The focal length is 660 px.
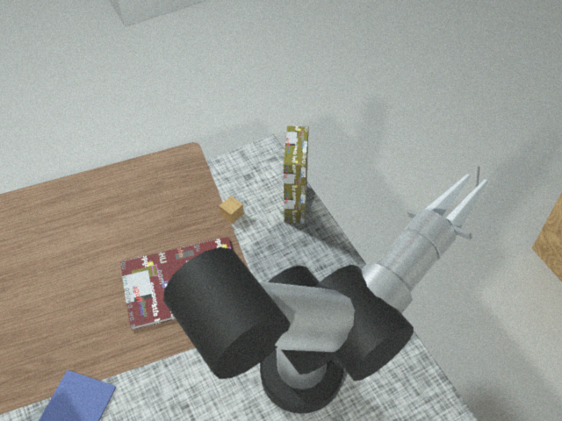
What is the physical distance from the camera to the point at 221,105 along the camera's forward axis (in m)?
2.587

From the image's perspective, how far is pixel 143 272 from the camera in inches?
46.34

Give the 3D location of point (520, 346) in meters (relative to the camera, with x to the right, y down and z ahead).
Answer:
(0.722, 0.412, 1.971)

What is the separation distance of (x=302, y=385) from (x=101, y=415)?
12.44 inches

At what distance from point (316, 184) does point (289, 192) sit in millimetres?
1184

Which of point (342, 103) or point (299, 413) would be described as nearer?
point (299, 413)

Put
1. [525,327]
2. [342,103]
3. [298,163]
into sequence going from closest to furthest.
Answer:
[298,163] < [525,327] < [342,103]

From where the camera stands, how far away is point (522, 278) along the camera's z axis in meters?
2.110

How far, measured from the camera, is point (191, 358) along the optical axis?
109.2 centimetres

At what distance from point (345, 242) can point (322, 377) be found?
28.3 cm

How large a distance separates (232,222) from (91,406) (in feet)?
1.321

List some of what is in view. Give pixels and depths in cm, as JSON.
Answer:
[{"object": "block", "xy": [231, 210], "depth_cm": 122.8}, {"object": "box", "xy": [295, 174], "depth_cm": 112.9}]

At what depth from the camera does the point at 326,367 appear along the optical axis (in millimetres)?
1020

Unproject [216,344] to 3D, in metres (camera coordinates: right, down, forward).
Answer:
(-0.068, 0.141, 0.697)

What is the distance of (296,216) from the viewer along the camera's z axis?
122.9cm

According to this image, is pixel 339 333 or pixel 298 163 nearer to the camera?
pixel 339 333

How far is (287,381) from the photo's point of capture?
3.326ft

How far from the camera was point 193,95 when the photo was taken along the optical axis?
262.3 cm
